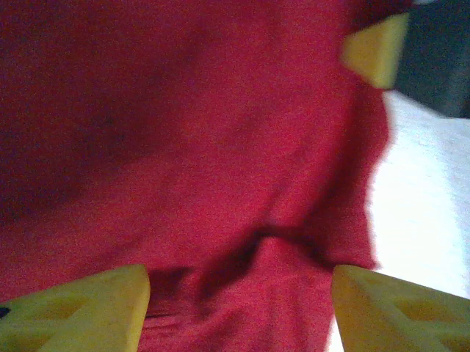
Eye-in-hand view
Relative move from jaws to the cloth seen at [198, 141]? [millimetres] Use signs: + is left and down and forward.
+22, -21, +74
